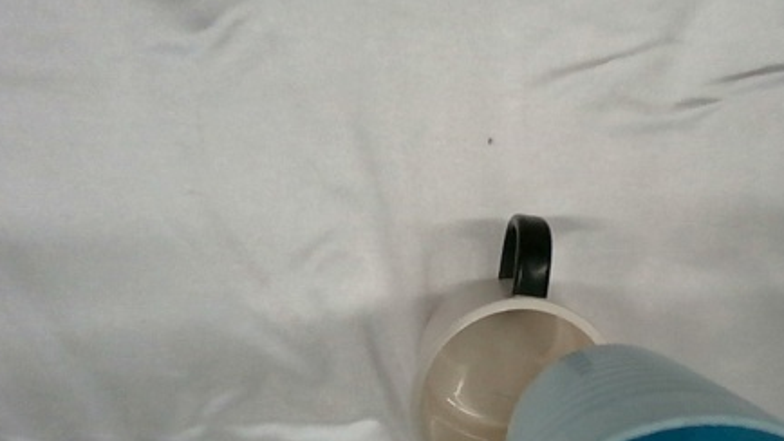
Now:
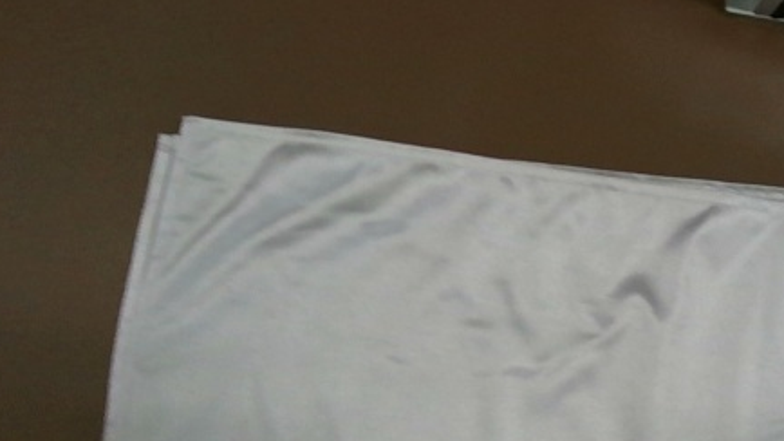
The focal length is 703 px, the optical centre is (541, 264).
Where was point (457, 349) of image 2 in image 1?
[67, 27]
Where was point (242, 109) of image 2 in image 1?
out of view
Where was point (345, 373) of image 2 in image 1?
out of view
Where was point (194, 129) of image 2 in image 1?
out of view
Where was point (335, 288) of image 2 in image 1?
out of view
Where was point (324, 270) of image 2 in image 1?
out of view
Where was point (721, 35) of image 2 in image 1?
out of view
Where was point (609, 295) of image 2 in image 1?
out of view
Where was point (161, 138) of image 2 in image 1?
out of view
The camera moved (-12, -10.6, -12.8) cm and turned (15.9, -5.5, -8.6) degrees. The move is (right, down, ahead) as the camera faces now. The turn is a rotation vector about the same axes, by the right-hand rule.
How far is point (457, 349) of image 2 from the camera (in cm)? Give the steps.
Same point in image 1: (67, 27)
Lens distortion: small
With the camera's turn undone = (67, 27) rotated by (-15.9, 5.5, 8.6) degrees = (206, 182)
Shift in x = 206 - 457 = -251 px
Pixels from centre = 206 - 541 = -335 px
Depth = (focal length · move right - pixels from centre · move ahead) / shift = (703 · (-12) - (-335) · (-12.8)) / (-251) = (-8436 - 4288) / (-251) = -12724 / (-251) = 50.7 cm
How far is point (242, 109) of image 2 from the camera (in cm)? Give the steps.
Same point in image 1: out of view, so can't triangulate
Estimated depth ≈ 51.6 cm
